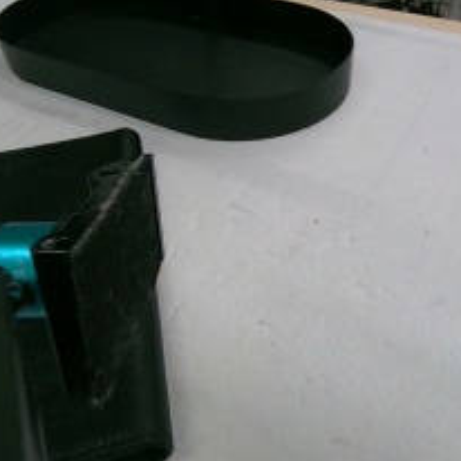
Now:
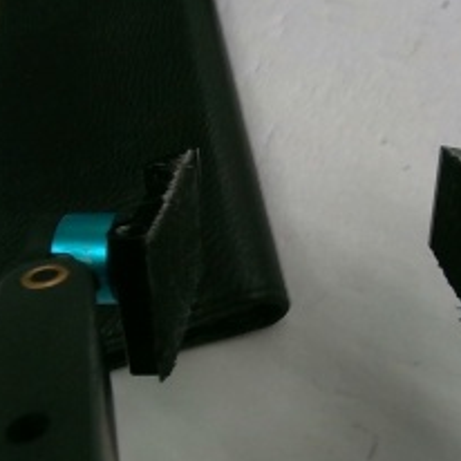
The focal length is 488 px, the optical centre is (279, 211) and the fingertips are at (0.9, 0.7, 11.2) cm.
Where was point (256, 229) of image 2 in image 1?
[155, 386]
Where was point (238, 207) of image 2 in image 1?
[143, 368]
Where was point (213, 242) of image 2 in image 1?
[120, 396]
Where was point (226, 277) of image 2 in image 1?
[126, 424]
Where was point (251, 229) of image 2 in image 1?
[151, 386]
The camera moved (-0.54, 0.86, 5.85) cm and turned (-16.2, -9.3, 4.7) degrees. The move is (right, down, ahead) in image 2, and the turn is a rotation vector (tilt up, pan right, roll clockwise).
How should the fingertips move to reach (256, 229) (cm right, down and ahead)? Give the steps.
Same point in image 1: (155, 386)
Lens distortion: small, but the shift is too small to rely on once the turn is undone
Estimated depth ≈ 13.1 cm
Right of the camera = (x − centre x) × depth ÷ focal length = (256 − 279) × 13.1 ÷ 488 = -0.6 cm
Down from the camera = (y − centre y) × depth ÷ focal length = (229 − 211) × 13.1 ÷ 488 = 0.5 cm
Offset = (right, down, depth) − fingertips = (-0.6, 0.5, 13.1) − (0.9, 0.7, 11.2) = (-1.5, -0.2, 1.9) cm
Between the fingers? no
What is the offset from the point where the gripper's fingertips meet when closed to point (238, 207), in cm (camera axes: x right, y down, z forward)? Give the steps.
Same point in image 1: (143, 368)
Lens distortion: small
Without the rotation = (143, 368) rotated by (16.2, 9.3, -4.7) degrees = (237, 229)
Disparity in y = 229 − 207 = 22 px
Pixels from centre = 229 − 211 = 18 px
Depth = (focal length × move down − pixels from centre × move ahead) ÷ disparity = (488 × 0.86 − 18 × 5.85) ÷ 22 = (419.68 − 105.3) ÷ 22 = 314.38 ÷ 22 = 14.3 cm
Right of the camera = (x − centre x) × depth ÷ focal length = (238 − 279) × 14.3 ÷ 488 = -1.2 cm
Down from the camera = (y − centre y) × depth ÷ focal length = (207 − 211) × 14.3 ÷ 488 = -0.1 cm
Offset = (right, down, depth) − fingertips = (-1.2, -0.1, 14.3) − (0.9, 0.7, 11.2) = (-2.1, -0.8, 3.1) cm
Between the fingers? no
